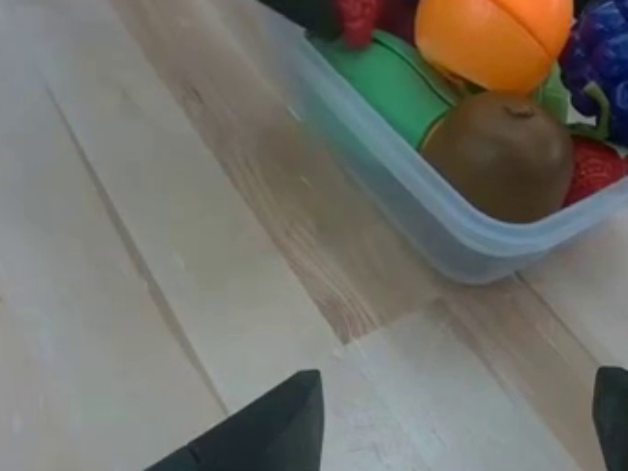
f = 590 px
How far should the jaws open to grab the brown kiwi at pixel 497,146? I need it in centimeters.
4.6
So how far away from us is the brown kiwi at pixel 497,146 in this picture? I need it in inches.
7.3
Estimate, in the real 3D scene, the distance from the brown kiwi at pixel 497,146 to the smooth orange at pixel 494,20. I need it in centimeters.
4.1
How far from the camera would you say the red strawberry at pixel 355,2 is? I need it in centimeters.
21.1
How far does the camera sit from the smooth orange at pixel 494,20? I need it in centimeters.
18.8
